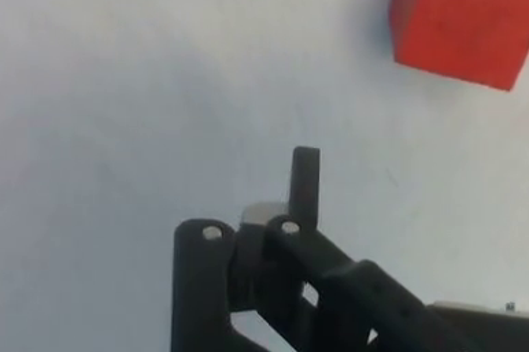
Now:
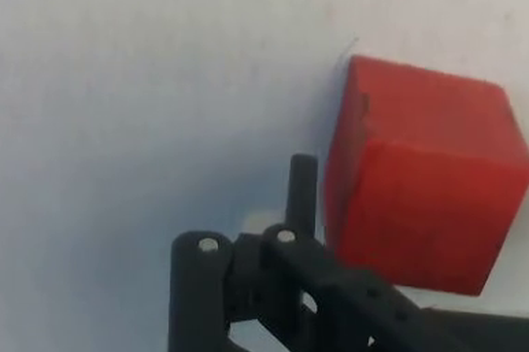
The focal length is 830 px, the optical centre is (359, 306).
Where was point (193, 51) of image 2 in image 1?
out of view
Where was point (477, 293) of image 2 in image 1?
[509, 88]
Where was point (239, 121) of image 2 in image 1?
out of view
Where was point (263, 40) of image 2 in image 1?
out of view
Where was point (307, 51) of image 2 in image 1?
out of view
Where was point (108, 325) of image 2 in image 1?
[205, 136]
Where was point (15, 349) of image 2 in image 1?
[128, 154]
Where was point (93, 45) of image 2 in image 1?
out of view
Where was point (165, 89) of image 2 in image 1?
out of view
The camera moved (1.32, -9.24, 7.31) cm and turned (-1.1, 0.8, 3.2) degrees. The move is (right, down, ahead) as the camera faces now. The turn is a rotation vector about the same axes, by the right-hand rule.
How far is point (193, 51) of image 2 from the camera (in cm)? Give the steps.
Match in image 1: out of view, so can't triangulate
Depth by eye ~ 25.4 cm
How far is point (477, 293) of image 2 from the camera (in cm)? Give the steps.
Match in image 1: (509, 88)
Lens distortion: small
Corrected for the turn = (509, 88) rotated by (1.1, -0.8, -3.2) degrees = (485, 64)
Shift in y = 64 - 293 = -229 px
Pixels from centre = 64 - 306 = -242 px
Depth = (focal length * move down - pixels from centre * move ahead) / shift = (830 * (-9.24) - (-242) * 7.31) / (-229) = (-7669.2 - (-1769.02)) / (-229) = -5900.18 / (-229) = 25.8 cm
